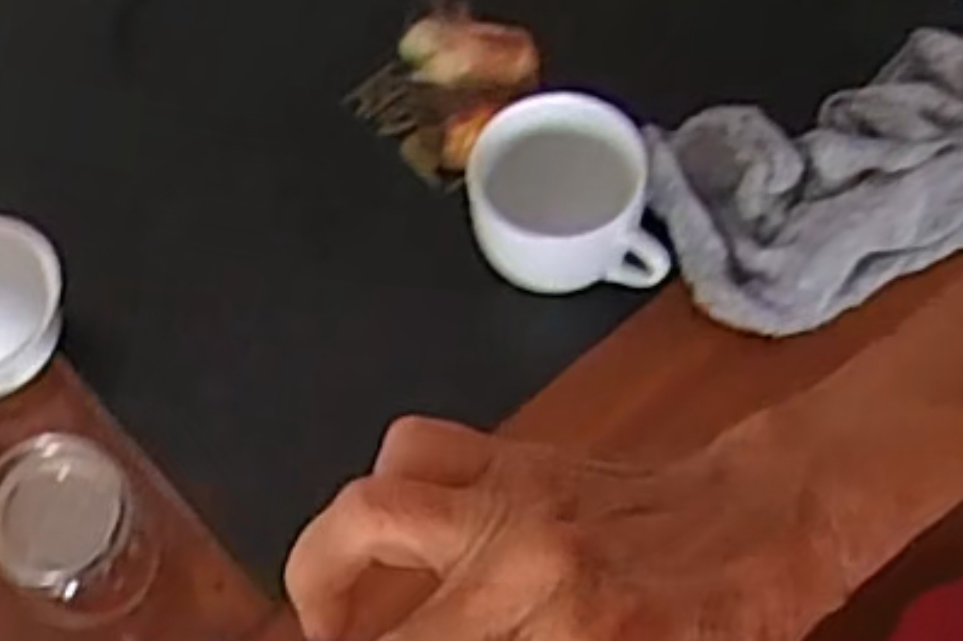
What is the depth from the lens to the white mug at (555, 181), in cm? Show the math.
Edges: (464, 180), (647, 180)
True size parallel to the image plane ≈ 8.4 cm
Size in the image = 647 - 464 = 183 px
Focal length ≈ 1390 px
Distance from the camera = focal length × true size / size in the image = 1390 × 8.4 / 183 = 63.8 cm
